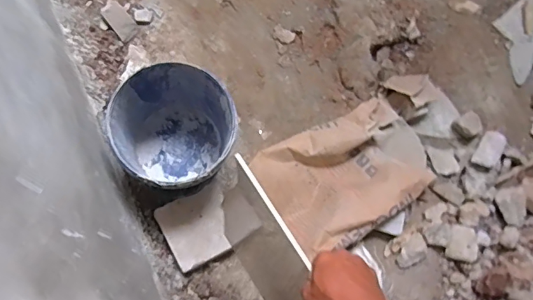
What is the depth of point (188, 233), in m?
1.31
